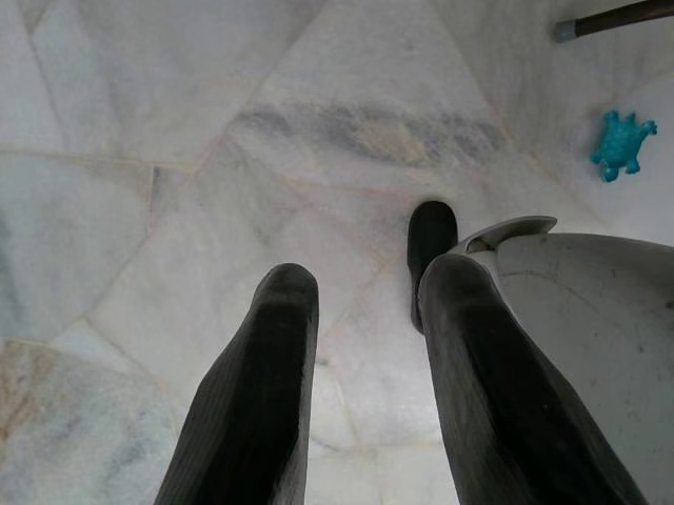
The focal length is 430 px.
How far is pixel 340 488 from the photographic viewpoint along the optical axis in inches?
26.72

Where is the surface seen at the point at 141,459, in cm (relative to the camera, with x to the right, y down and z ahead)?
(-32.5, 33.9, 70.0)

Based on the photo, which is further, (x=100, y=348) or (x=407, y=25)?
(x=100, y=348)

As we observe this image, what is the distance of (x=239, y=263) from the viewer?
0.655 m

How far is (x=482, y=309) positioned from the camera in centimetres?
7.5

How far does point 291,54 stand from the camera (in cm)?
62.5

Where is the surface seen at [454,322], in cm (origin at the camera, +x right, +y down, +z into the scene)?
(2.0, 1.2, 7.5)

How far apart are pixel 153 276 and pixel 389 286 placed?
1.201ft

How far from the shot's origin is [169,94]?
0.638 metres

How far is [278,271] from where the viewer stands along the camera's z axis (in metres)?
0.095

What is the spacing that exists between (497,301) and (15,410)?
0.890m

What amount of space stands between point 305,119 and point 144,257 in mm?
327

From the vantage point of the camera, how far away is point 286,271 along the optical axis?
0.308 feet

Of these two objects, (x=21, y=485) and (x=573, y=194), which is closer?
(x=573, y=194)

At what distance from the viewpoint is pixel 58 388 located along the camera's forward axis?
0.701 metres

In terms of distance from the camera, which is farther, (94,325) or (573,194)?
(94,325)

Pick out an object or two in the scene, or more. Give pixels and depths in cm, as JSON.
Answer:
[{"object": "blue toy", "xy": [623, 143], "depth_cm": 58.3}]

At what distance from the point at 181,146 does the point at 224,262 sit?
0.186 m
